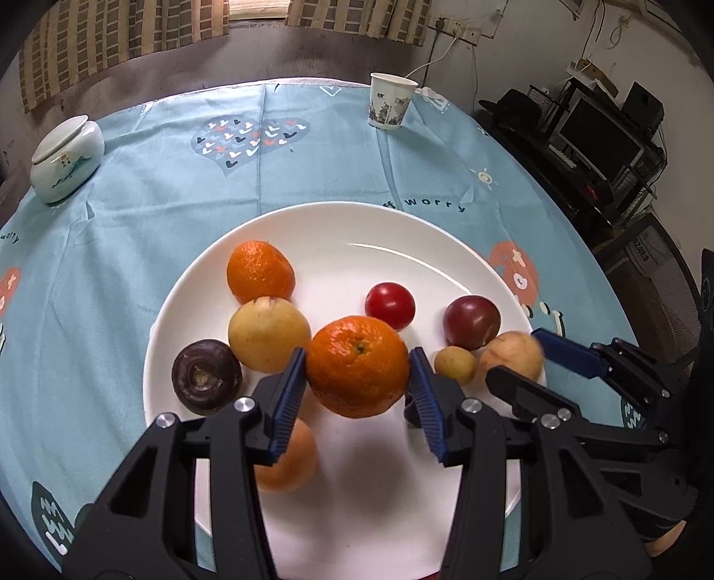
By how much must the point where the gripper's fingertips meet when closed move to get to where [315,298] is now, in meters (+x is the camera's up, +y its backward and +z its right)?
(0.024, -0.058, -0.028)

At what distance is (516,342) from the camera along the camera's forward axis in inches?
5.53

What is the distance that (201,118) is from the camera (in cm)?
31.7

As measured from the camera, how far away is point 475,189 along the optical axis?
313 millimetres

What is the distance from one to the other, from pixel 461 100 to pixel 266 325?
1309 mm

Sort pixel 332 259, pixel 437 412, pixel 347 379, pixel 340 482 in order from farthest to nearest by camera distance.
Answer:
pixel 332 259
pixel 340 482
pixel 347 379
pixel 437 412

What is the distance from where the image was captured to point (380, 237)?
213 mm

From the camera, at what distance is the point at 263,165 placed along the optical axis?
0.274m

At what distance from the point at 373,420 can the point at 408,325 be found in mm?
72

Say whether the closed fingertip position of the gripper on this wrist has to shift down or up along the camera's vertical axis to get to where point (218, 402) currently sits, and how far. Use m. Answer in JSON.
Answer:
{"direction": "down", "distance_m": 0.027}

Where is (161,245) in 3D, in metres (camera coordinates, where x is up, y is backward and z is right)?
(0.033, -0.192, -0.169)

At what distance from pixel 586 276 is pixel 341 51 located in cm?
100.7

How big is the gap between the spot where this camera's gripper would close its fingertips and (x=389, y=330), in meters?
0.027

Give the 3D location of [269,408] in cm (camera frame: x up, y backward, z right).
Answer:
(-4.0, -7.9, -2.8)

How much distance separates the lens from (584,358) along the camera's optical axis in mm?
117

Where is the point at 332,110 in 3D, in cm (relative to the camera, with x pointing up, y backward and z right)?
(27.3, -37.1, -3.9)

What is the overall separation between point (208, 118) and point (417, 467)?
0.486 meters

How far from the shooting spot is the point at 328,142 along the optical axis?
0.319 meters

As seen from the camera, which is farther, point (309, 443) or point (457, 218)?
point (457, 218)

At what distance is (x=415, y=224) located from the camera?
0.212 metres

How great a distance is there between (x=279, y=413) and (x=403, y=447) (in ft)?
0.342

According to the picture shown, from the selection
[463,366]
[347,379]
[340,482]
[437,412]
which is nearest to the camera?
[437,412]

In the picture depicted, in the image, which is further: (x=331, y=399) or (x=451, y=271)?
(x=451, y=271)

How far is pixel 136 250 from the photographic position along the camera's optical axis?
0.184 meters

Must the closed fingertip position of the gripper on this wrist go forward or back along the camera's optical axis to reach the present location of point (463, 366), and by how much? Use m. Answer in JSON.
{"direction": "forward", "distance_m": 0.026}

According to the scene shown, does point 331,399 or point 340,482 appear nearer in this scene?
point 331,399

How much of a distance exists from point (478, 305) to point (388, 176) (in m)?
0.193
